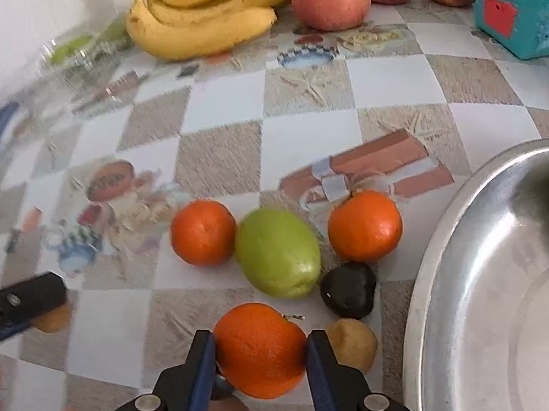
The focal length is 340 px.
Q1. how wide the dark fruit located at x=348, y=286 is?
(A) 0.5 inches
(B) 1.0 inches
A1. B

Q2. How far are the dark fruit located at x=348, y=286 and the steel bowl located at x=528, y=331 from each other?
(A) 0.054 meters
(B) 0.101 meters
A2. B

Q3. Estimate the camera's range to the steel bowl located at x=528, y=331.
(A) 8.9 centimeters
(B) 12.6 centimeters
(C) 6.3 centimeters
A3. B

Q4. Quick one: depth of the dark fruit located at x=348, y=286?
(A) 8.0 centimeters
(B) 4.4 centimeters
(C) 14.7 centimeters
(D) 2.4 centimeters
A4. C

